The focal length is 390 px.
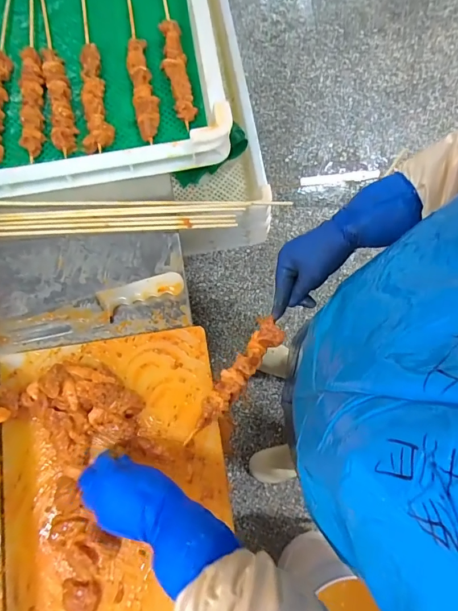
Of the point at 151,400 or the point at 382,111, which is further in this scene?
the point at 382,111

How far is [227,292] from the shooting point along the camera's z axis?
1.394m

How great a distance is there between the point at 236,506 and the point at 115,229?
1020 mm

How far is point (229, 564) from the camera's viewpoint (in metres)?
0.340

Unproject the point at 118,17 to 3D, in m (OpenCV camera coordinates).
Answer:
(-0.179, -0.464, 0.631)

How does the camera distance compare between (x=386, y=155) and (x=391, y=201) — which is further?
(x=386, y=155)

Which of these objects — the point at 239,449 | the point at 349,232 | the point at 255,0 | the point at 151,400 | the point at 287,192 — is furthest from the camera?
the point at 255,0

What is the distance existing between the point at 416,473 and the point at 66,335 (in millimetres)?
483

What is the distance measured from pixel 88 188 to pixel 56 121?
0.109 meters

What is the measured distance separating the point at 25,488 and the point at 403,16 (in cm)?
214.3

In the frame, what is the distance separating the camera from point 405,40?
66.33 inches

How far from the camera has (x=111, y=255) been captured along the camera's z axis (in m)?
0.568

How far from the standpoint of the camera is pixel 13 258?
562 mm

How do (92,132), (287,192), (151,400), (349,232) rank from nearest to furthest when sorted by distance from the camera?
(349,232), (151,400), (92,132), (287,192)

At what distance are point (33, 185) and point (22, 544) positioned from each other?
19.02 inches

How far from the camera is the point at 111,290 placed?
1.750 ft

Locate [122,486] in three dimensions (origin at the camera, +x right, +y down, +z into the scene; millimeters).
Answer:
(-116, 196, 413)

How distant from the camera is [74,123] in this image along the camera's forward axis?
595mm

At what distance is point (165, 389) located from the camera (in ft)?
1.665

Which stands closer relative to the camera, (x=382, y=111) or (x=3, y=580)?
(x=3, y=580)

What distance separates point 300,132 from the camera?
155.6 cm

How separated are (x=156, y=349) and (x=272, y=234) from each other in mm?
1016

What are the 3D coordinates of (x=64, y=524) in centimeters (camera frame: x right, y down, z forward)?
(-19.8, 26.4, 45.6)
